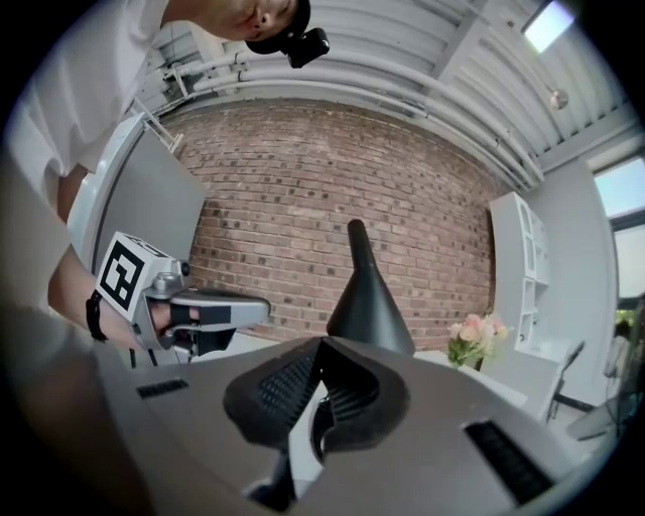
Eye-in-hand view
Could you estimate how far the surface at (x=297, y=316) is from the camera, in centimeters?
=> ~74.5 cm
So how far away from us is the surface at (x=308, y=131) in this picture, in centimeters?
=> ~89.7 cm
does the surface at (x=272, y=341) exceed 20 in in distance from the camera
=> yes
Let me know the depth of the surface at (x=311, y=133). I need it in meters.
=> ~0.896 m
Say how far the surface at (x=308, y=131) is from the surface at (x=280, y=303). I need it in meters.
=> ~1.145 m
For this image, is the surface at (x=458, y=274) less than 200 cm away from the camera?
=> yes
